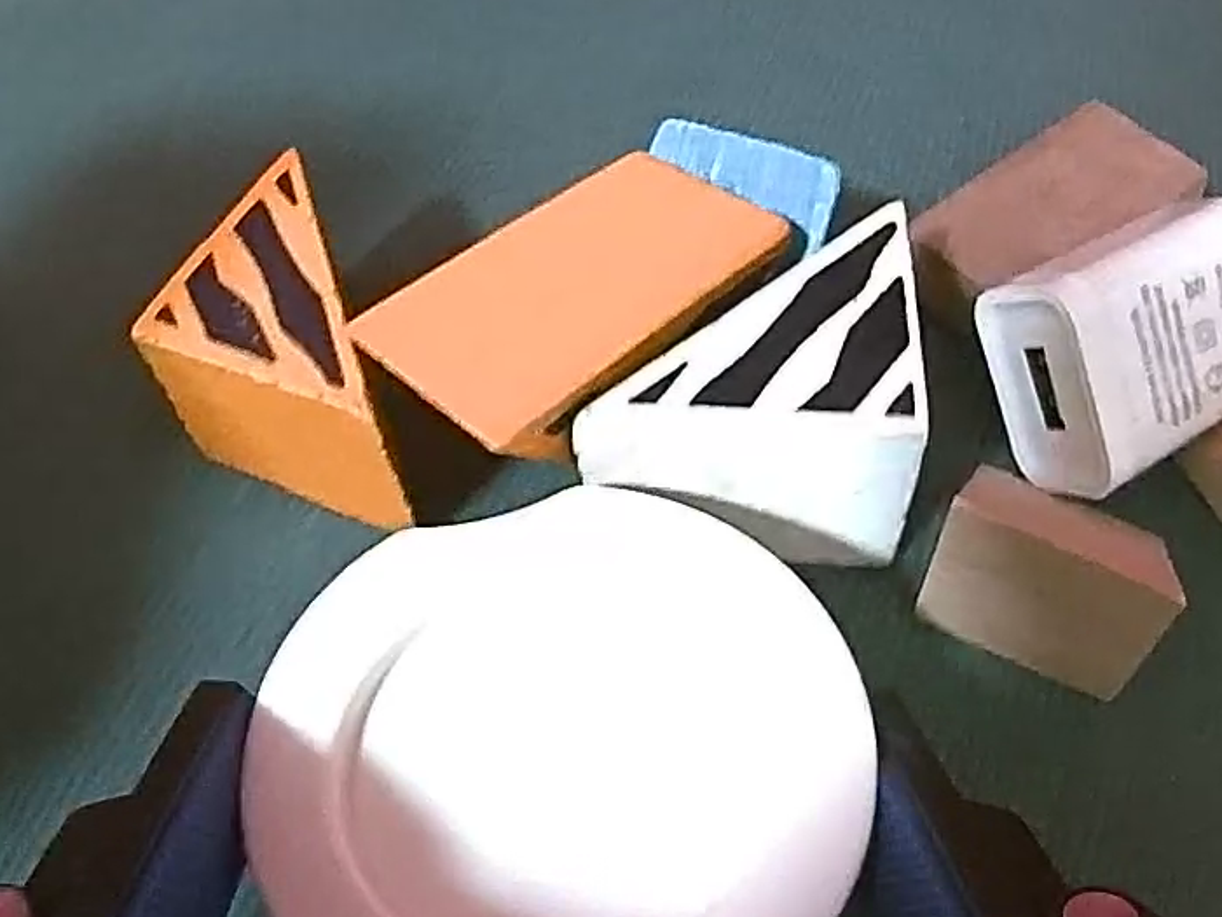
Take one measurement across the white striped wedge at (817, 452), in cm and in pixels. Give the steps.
True span ≈ 3.8 cm
Edges: (723, 314), (890, 558)
Span in pixels = sqrt((890 - 723)^2 + (558 - 314)^2) = 296 px
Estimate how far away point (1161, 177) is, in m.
0.161
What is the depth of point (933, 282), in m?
0.161
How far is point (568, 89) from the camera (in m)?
0.216
